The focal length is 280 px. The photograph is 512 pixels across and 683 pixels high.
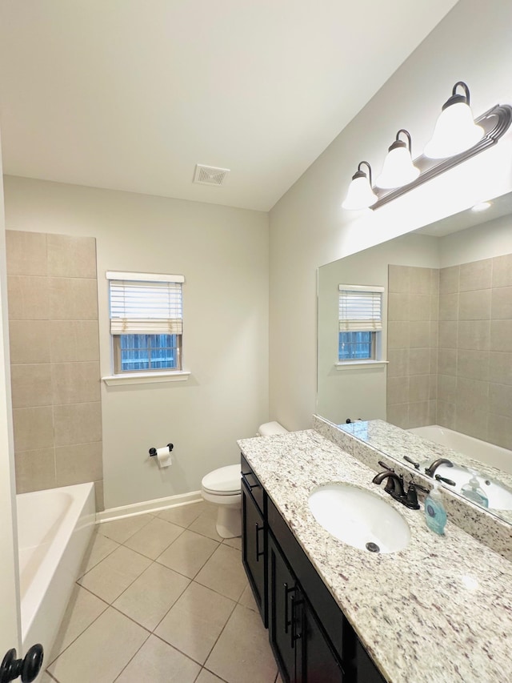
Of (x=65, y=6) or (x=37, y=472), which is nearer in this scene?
(x=65, y=6)

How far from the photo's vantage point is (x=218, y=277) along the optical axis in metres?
2.51

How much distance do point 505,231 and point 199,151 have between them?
1.68 metres

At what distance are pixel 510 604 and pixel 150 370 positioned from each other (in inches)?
93.8

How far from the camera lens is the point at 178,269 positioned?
2.39m

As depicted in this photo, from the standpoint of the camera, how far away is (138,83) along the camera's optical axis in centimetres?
129

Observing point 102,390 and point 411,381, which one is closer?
point 411,381

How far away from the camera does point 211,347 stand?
2.52m

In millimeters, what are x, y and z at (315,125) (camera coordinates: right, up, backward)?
(333, 1207, -1553)

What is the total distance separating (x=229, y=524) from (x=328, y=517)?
1255 mm

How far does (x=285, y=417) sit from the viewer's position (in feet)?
7.81

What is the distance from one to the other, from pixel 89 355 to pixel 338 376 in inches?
74.4

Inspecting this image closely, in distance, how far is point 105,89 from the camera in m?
1.31

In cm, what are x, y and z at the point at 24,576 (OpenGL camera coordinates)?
(-138, -140, -166)

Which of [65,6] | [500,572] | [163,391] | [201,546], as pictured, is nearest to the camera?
[500,572]

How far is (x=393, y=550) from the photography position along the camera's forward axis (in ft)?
3.31

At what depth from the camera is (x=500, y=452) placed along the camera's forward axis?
936 mm

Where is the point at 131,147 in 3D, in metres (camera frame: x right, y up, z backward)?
(-0.77, 1.20, -1.73)

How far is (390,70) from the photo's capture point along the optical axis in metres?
1.24

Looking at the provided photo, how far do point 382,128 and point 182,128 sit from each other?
106cm

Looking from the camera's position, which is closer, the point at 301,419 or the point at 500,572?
the point at 500,572

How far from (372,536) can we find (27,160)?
2.86 m

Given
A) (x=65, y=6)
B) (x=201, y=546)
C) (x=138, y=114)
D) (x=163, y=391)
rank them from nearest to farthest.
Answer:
1. (x=65, y=6)
2. (x=138, y=114)
3. (x=201, y=546)
4. (x=163, y=391)
